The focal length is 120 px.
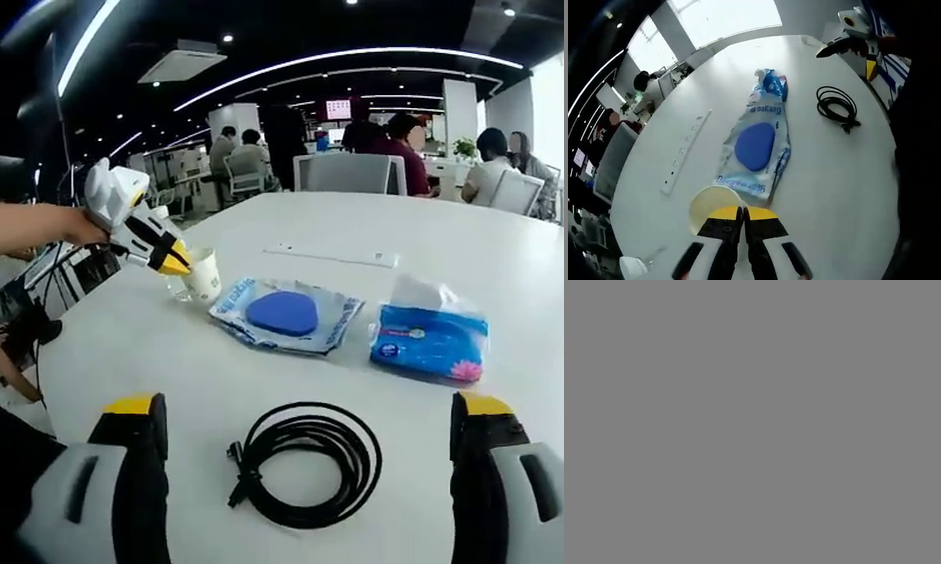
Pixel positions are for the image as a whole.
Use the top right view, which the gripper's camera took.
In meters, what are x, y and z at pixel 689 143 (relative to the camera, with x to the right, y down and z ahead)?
(-0.187, -0.011, 0.354)

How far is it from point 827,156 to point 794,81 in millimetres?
282

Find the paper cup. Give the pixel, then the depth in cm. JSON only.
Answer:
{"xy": [710, 205], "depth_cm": 11.9}

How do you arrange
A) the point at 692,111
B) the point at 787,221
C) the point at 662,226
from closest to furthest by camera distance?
the point at 787,221 < the point at 662,226 < the point at 692,111

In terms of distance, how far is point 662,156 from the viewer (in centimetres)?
38.0

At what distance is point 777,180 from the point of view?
0.206 meters

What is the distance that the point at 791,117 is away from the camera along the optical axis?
278mm

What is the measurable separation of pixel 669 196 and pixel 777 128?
33.8 cm

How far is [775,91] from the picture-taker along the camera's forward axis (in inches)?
12.02

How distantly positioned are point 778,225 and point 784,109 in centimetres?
28.0

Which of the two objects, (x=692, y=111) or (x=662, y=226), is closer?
(x=662, y=226)

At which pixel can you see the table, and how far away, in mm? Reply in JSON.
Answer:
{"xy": [830, 175], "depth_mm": 182}

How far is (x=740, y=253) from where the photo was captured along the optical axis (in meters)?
0.154

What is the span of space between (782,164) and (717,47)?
2683mm

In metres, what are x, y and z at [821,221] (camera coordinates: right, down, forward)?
(0.118, 0.119, 0.147)

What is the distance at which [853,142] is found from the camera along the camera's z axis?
0.191m

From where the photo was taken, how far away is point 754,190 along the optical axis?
0.196m

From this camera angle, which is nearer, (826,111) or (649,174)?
(826,111)

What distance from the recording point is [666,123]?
512 mm
